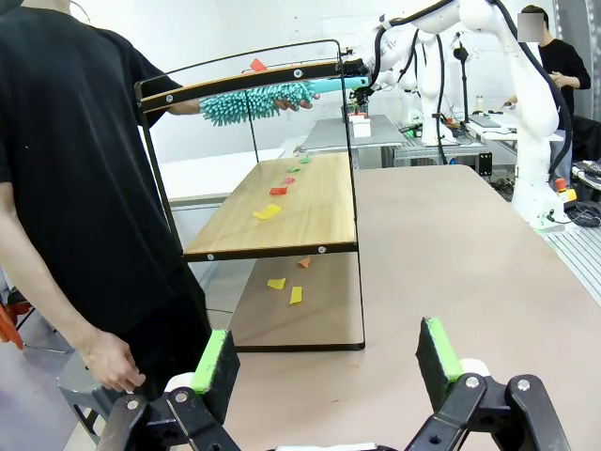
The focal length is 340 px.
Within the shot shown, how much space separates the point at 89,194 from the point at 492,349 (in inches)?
24.41

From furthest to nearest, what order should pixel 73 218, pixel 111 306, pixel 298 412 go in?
pixel 111 306 > pixel 73 218 > pixel 298 412

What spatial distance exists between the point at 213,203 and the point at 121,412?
1.092m

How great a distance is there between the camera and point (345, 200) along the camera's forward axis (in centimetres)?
45.6

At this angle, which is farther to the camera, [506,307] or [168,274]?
[168,274]

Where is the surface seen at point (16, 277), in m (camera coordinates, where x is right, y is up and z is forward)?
(-0.387, -0.063, 0.342)

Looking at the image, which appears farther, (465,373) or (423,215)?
(423,215)

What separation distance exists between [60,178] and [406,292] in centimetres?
55.9

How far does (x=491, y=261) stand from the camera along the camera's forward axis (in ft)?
1.798

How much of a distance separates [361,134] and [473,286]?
5.409 ft

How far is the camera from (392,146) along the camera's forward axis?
6.048 ft

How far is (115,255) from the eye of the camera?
1.677ft

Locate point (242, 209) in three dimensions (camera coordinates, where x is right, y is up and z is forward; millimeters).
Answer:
(-83, 29, 473)

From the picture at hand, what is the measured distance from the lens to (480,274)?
52.0 centimetres

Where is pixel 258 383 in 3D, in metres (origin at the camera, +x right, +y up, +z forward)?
(-0.053, -0.188, 0.389)

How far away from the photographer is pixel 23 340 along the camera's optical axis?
1.668 m

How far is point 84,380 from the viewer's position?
939mm

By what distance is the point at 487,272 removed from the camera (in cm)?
52.3

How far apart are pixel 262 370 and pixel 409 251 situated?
360 mm

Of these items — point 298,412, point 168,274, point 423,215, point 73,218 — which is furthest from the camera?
point 423,215

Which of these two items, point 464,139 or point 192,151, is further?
point 192,151

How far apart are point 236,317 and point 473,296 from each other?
0.372 m

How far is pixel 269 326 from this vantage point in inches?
19.19
